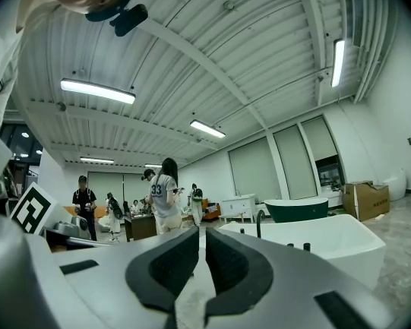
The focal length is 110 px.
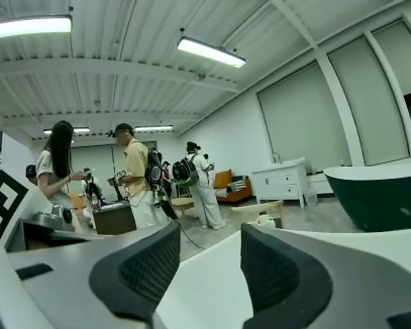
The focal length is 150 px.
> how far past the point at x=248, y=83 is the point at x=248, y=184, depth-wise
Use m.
Around 0.59 metres.
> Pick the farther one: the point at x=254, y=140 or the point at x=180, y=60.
The point at x=254, y=140.
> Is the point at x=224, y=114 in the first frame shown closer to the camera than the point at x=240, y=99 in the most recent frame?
Yes.
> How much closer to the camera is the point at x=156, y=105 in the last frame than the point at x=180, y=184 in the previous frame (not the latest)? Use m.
2.34 metres.
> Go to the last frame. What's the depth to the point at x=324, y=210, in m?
Around 1.97 metres.
